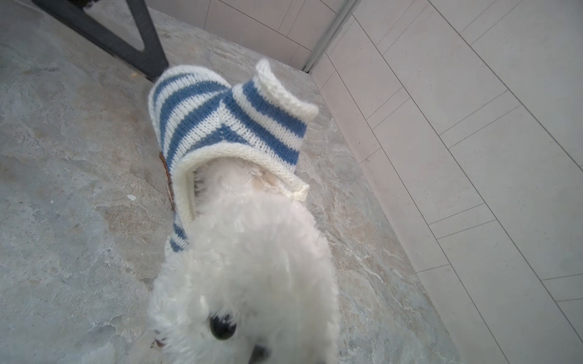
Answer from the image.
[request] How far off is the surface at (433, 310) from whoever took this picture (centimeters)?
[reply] 50
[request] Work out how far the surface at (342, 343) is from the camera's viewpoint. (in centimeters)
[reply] 32
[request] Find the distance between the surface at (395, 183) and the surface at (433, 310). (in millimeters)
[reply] 312
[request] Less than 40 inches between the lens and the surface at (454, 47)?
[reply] Yes.
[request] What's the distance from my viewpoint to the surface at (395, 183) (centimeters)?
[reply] 59
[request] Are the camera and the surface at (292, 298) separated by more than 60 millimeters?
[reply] Yes.
